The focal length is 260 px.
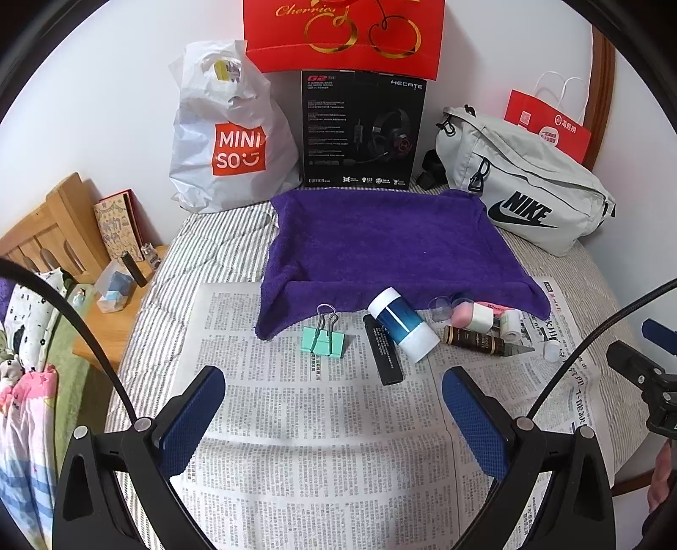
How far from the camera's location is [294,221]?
35.8cm

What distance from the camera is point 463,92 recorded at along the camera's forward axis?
376 millimetres

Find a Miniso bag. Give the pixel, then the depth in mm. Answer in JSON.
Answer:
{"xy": [224, 136], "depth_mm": 317}

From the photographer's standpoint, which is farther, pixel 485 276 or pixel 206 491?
pixel 485 276

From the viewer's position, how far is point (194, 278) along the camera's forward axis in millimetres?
327

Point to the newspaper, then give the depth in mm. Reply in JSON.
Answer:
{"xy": [295, 444], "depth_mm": 199}

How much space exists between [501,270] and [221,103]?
1.495 feet

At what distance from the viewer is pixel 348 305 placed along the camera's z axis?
28.8 cm

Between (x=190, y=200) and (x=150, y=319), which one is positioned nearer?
(x=150, y=319)

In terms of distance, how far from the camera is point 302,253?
0.344 m

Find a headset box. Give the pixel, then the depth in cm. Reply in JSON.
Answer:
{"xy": [364, 127], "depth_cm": 38.3}

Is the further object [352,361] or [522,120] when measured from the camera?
[522,120]

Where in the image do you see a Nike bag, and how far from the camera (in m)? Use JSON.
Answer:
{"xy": [524, 186], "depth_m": 0.336}

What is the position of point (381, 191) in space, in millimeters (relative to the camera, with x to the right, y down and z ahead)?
(78, -170, 401)

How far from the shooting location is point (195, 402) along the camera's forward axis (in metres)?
0.079

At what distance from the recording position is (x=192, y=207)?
410 mm

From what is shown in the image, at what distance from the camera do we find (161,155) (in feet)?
1.499

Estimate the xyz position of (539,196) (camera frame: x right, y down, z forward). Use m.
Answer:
(0.361, -0.171, 0.328)

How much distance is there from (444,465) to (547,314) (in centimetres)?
25.8

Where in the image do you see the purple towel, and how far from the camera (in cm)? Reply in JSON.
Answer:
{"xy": [381, 241], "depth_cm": 36.7}

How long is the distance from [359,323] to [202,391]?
0.708ft
